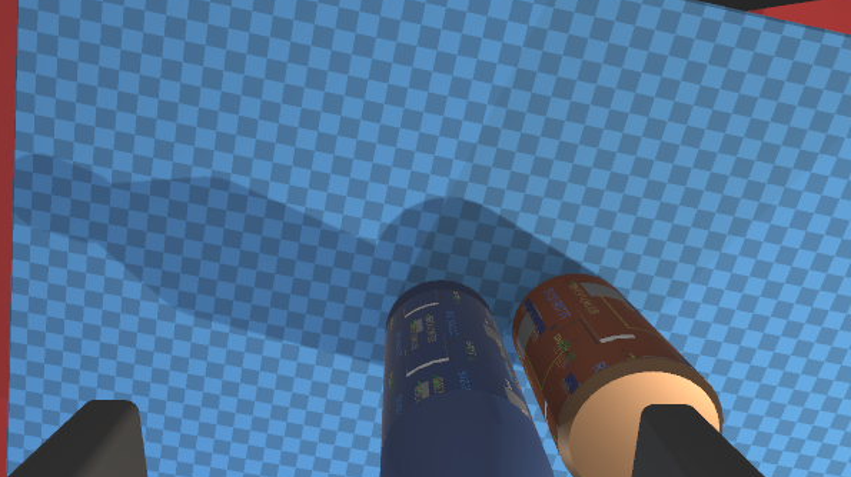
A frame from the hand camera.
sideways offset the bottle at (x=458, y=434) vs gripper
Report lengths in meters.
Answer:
0.025 meters to the right
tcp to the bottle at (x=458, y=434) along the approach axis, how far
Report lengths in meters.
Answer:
Approx. 0.096 meters
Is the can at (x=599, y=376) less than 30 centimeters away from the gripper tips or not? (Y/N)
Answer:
Y
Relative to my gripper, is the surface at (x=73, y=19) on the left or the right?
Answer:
Left
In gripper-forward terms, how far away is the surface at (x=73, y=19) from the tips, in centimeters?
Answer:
Approx. 24.4 centimeters
